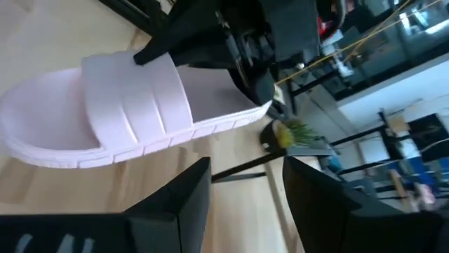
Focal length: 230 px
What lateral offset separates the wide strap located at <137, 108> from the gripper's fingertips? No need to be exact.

3 in to the left.

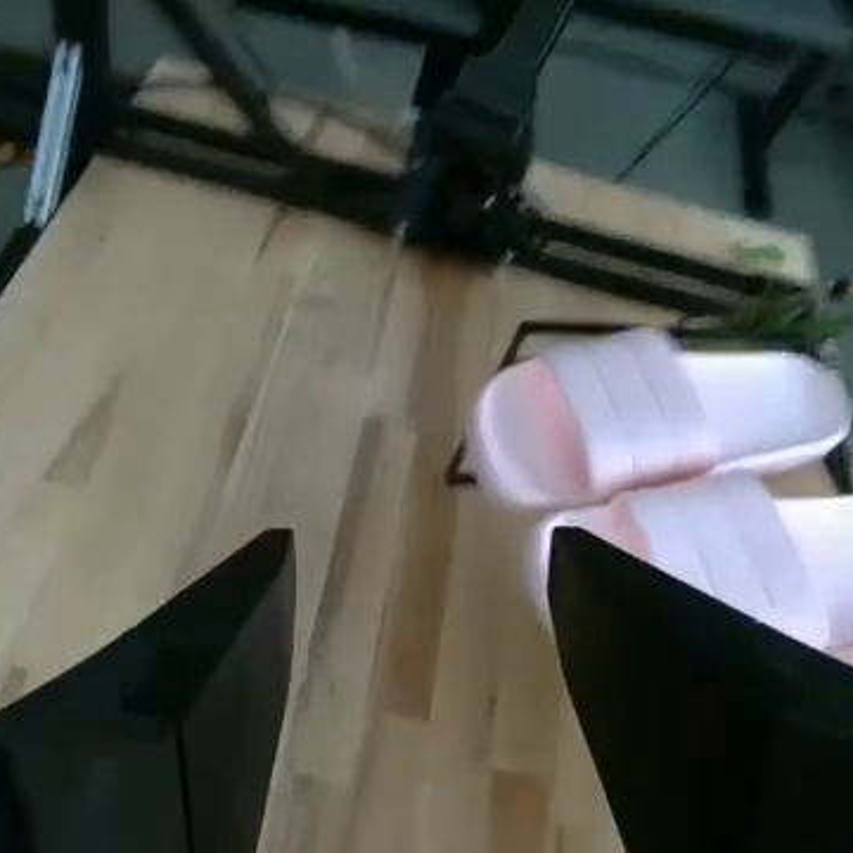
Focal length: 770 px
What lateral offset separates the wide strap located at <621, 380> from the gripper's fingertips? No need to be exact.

5 in to the right.

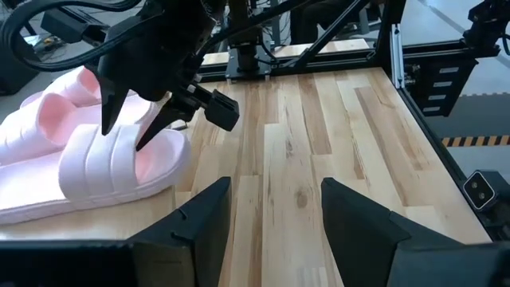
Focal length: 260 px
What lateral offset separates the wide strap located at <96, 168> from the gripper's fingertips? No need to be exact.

7 in to the left.

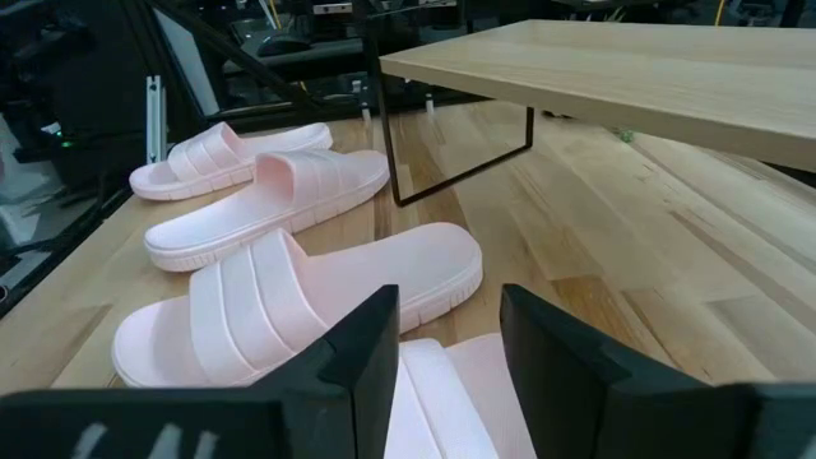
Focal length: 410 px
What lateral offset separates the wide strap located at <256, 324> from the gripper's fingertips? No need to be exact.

4 in to the left.

